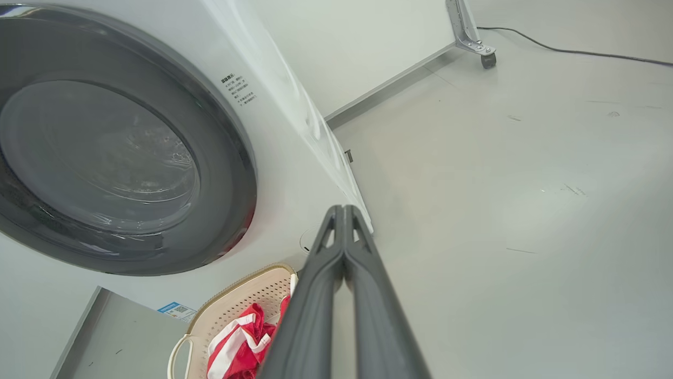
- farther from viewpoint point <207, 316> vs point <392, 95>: point <392, 95>
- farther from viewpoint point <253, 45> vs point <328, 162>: point <328, 162>
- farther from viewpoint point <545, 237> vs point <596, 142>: point <596, 142>
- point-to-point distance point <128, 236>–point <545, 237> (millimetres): 767
